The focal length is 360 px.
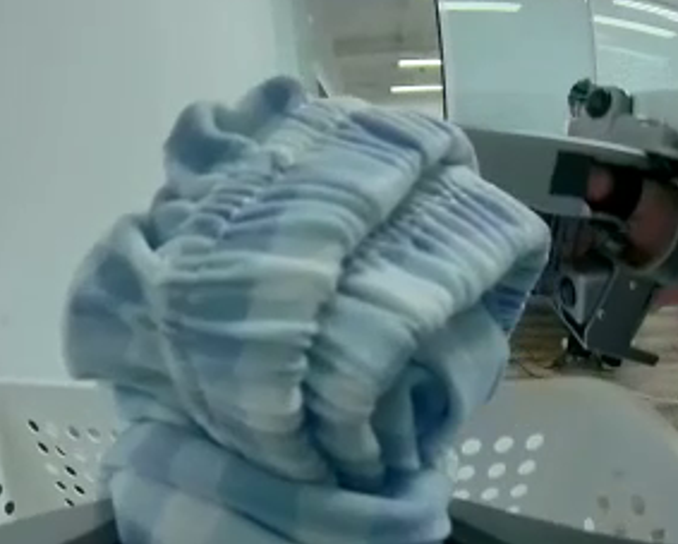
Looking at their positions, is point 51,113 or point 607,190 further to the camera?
point 51,113

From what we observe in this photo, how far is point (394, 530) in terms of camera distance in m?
0.05

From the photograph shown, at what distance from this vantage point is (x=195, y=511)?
52mm

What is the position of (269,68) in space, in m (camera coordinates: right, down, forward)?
(-0.270, -0.868, 1.433)

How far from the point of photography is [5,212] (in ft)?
1.06

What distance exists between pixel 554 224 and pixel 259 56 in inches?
57.20

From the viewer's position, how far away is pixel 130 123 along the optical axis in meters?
0.58

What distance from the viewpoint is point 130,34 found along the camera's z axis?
0.56 m

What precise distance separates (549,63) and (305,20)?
172.7 cm

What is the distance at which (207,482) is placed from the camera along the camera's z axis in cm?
5.4

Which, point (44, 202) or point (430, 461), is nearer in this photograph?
point (430, 461)

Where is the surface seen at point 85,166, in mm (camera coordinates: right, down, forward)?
(-374, -171, 462)

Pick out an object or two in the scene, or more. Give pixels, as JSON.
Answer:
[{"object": "cloth", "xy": [300, 432]}]

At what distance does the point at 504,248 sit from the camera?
70mm

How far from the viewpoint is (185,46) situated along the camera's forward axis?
0.77 metres

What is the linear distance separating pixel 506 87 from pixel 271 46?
185.6cm

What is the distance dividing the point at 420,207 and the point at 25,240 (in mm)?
492

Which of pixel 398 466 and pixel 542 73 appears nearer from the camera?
pixel 398 466
